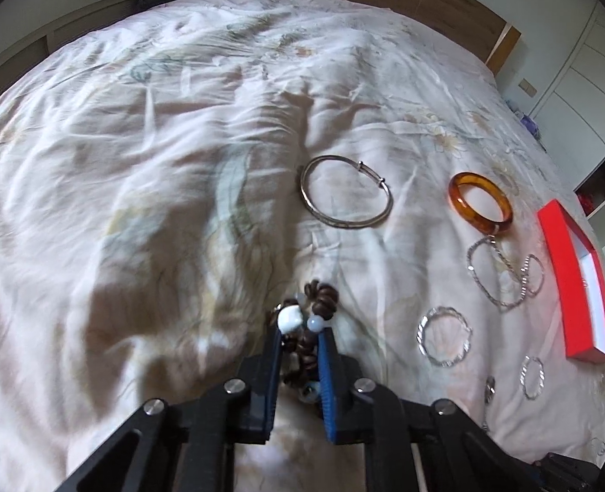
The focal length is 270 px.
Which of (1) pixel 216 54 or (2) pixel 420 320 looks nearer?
(2) pixel 420 320

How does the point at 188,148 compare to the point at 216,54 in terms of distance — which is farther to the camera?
the point at 216,54

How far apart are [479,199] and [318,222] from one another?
0.181 m

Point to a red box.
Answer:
[571,277]

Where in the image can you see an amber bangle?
[479, 208]

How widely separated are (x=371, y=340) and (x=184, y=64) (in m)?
0.314

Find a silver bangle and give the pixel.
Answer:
(347,196)

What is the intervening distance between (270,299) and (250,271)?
0.018m

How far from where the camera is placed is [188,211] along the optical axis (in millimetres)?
129

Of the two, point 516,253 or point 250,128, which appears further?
point 516,253

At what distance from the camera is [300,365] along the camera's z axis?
10.9cm

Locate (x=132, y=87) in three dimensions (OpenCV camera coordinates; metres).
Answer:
(-0.155, -0.151, 0.176)

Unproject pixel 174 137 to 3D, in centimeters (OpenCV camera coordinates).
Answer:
(-8.8, -7.6, 15.8)

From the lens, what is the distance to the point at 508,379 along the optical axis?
144mm

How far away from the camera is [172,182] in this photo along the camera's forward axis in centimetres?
13.2

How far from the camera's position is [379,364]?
12.8cm

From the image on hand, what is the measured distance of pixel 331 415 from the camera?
0.065m

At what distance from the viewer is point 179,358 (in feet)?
0.316

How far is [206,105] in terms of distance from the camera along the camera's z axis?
18.8 cm

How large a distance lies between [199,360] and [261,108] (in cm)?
17.9
